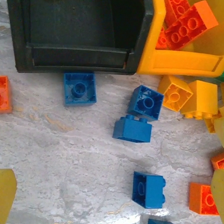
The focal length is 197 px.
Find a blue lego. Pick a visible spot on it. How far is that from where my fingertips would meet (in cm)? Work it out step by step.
Where the fingertips would meet: pixel (113, 180), depth ≈ 9.3 cm
Blue lego: pixel (148, 189), depth ≈ 19.4 cm
Forward = object depth - fingertip depth = 19.4 - 9.3 = 10.1 cm
Right of the fingertips ≈ 3.6 cm
Down from the fingertips ≈ 4.7 cm
Distance = √(forward² + right² + down²) = √(10.1² + 3.6² + 4.7²) = 11.7 cm
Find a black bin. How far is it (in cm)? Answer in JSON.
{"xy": [78, 31], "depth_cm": 23.2}
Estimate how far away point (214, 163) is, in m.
0.246
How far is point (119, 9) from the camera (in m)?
0.227
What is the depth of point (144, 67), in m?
0.210
